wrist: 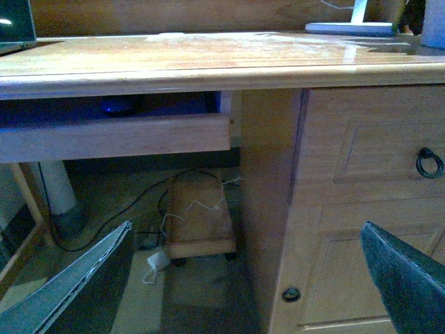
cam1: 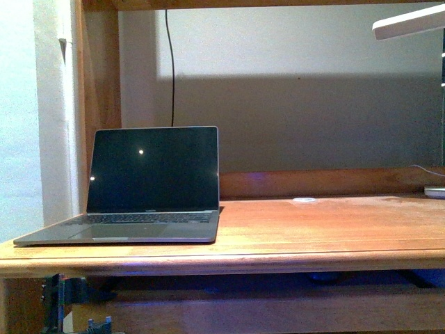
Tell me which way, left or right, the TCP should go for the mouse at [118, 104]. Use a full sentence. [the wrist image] For alignment with the mouse at [118, 104], the direction of travel is left.
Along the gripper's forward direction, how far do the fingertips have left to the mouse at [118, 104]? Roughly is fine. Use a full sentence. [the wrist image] In the gripper's forward direction, the gap from the tips to the mouse at [118, 104] measures 26 centimeters.
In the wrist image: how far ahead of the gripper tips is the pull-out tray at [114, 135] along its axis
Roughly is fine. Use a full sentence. The remaining forward travel before the fingers are even with the pull-out tray at [114, 135] is 24 centimeters.
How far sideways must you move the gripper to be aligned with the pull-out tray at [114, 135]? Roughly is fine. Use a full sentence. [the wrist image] The off-center distance of the pull-out tray at [114, 135] from the gripper centerline is 14 centimeters to the left.
